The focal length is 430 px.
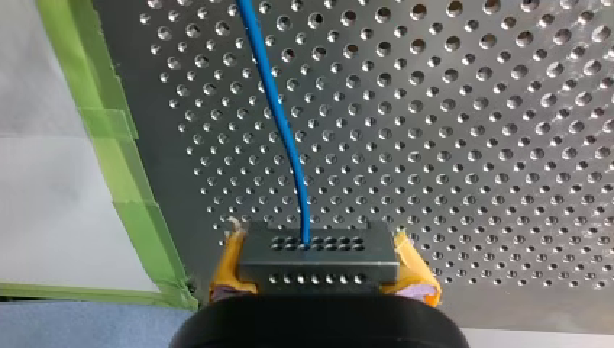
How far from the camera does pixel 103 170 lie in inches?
14.50

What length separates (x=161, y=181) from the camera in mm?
366

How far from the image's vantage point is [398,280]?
0.374 ft

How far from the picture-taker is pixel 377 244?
0.119 m

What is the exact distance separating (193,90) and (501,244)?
0.869 ft

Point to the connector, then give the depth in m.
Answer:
(319,251), 0.116 m

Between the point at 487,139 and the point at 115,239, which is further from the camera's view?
the point at 115,239

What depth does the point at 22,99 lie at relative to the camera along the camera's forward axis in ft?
1.128

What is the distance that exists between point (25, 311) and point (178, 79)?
402 mm

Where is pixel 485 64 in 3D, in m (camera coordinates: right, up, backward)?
(0.107, 0.074, -0.265)

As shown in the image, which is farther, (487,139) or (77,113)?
(77,113)

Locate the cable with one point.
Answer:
(280,123)

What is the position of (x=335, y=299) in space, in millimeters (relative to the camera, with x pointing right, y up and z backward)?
(5, -22, -83)

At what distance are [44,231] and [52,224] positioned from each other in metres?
0.019

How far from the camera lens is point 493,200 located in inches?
12.88

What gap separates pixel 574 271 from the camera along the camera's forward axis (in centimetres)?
35.5

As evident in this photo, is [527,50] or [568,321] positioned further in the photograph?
[568,321]

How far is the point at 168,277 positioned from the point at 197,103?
0.693 ft

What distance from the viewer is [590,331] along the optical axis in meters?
0.396
